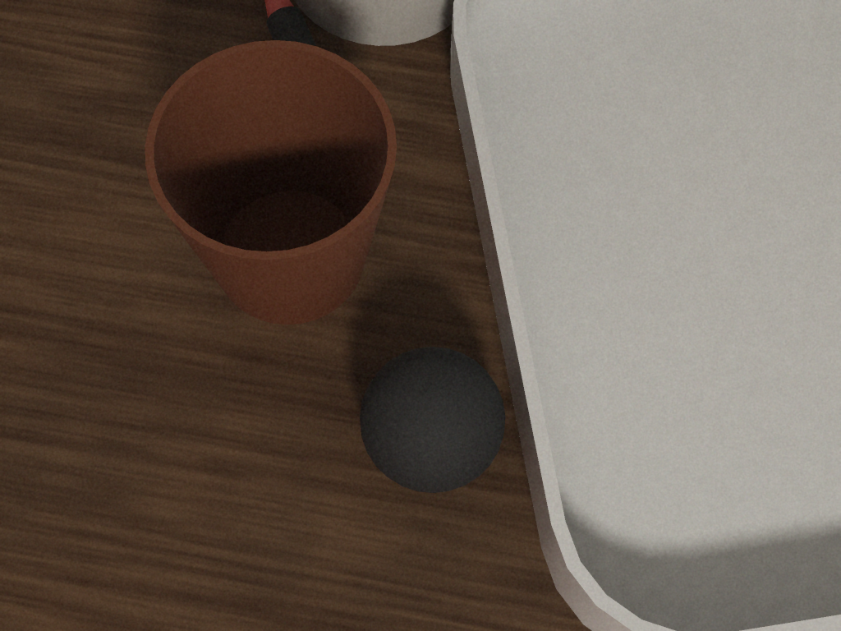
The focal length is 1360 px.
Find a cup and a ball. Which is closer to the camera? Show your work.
Cup: at (274, 173), depth ~ 53.7 cm
Ball: at (432, 420), depth ~ 46.2 cm
Comparison: 46.2 < 53.7
Closer: ball
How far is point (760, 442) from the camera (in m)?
0.510
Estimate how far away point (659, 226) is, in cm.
54.5
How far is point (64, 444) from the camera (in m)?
0.510
